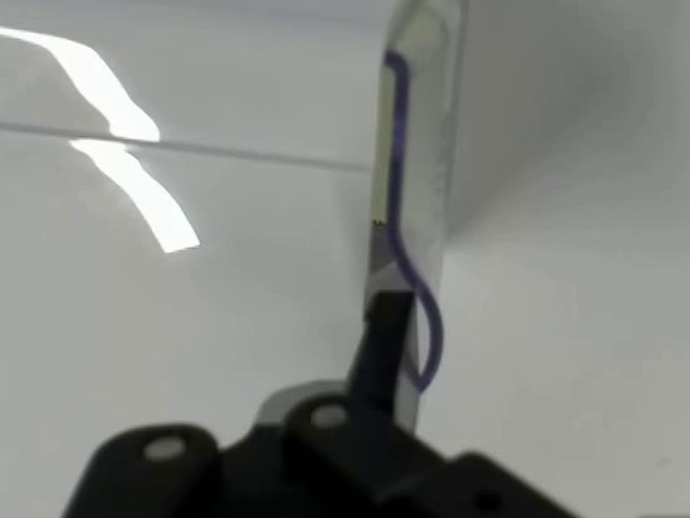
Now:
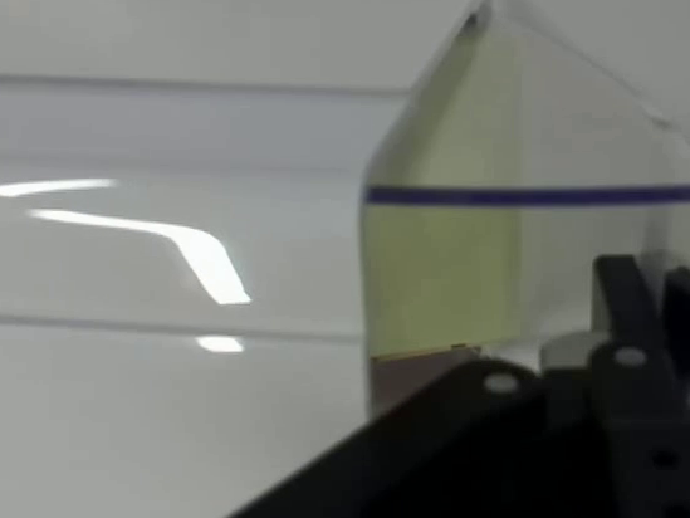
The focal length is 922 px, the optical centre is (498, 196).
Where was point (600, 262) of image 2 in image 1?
moved
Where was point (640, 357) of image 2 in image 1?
on the gripper
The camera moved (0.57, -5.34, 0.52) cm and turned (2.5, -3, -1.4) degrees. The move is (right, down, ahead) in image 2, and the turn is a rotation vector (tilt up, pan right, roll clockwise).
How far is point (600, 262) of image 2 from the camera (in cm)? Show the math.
Same point in image 1: it moved, so can't triangulate
Depth by eye ≈ 16.7 cm
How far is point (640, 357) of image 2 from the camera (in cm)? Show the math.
Same point in image 1: it moves with the camera, so can't triangulate
Depth by eye ≈ 12.8 cm
